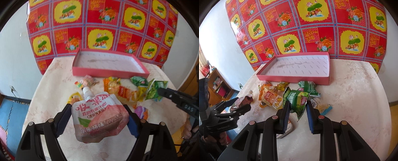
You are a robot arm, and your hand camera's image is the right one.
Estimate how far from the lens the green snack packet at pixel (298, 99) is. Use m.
0.108 m

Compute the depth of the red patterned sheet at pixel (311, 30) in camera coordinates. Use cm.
25.1 cm

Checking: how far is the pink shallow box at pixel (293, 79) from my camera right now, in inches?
9.0 in

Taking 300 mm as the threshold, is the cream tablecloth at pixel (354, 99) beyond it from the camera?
no

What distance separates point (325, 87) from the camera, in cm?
21.2 cm

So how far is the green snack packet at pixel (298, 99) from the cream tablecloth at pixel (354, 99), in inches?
6.1 in

